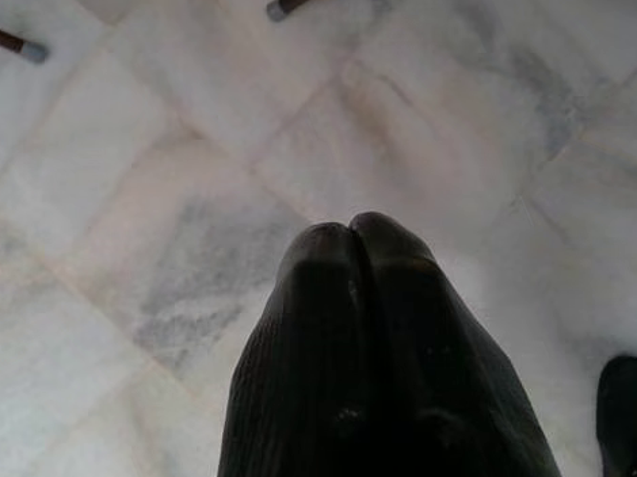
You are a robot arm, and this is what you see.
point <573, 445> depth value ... 25.0 inches
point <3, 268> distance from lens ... 27.0 inches
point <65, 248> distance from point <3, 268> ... 3.3 inches
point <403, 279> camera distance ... 2.8 inches
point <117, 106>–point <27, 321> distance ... 11.6 inches
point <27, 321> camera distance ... 26.7 inches
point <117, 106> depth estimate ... 28.0 inches
